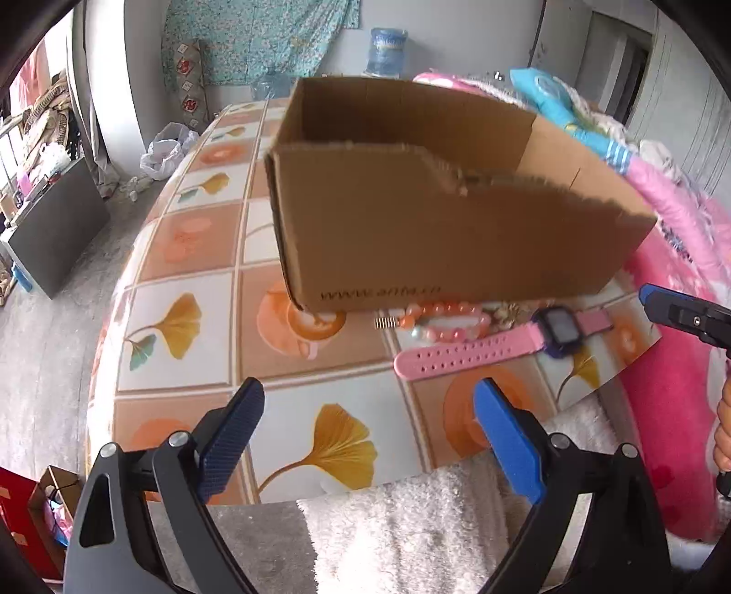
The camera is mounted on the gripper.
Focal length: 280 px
So how far away from us is the spot at pixel 248,134 in this picture (millimeters)? 362 millimeters
So how far away from us is the spot at pixel 328,345 in this picture (millimeters)? 170 millimeters
So how far away from us is the spot at pixel 542,147 in this picture (millimeters)? 254 millimeters
So how far away from us is the spot at pixel 234,354 in this picture (millimeters)? 159 millimeters
So how far away from us is the spot at pixel 464,258 in this picture (millimeters)? 151 millimeters
So how far away from us is the spot at pixel 253,162 in this picture (millimeters)? 300 millimeters
